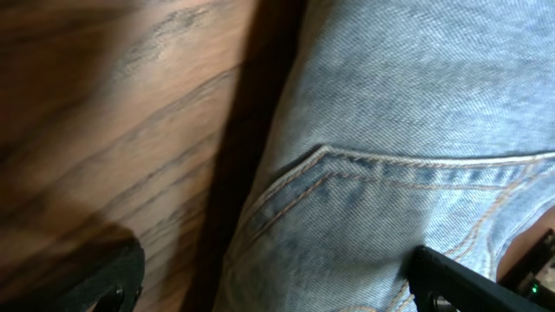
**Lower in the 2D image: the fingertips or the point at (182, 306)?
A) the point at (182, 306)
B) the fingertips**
A) the point at (182, 306)

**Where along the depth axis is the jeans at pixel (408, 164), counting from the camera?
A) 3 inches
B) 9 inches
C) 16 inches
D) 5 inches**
A) 3 inches

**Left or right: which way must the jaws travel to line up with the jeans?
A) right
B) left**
A) right

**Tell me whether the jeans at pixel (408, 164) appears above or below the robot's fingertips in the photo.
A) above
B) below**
A) above

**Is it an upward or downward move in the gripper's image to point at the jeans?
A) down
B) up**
B) up

